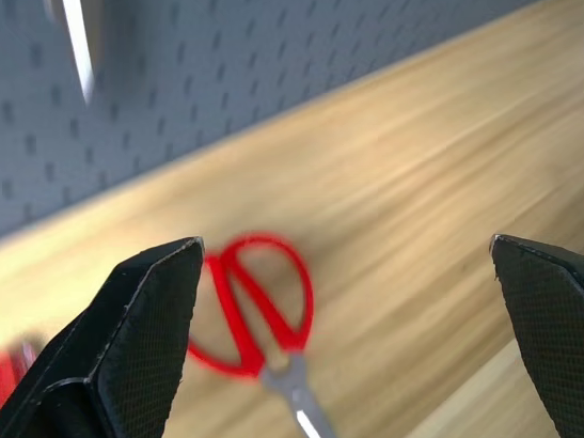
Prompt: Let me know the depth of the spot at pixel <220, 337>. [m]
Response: Around 0.255 metres.

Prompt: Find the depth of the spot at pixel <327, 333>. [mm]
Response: 263 millimetres or so.

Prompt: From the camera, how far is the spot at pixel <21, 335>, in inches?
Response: About 9.8 inches.

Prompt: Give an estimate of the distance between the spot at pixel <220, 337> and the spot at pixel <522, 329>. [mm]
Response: Around 196 millimetres, point to point.

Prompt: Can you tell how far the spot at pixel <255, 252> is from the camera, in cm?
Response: The depth is 28.7 centimetres.

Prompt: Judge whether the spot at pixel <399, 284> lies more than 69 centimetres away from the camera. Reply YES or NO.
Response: NO

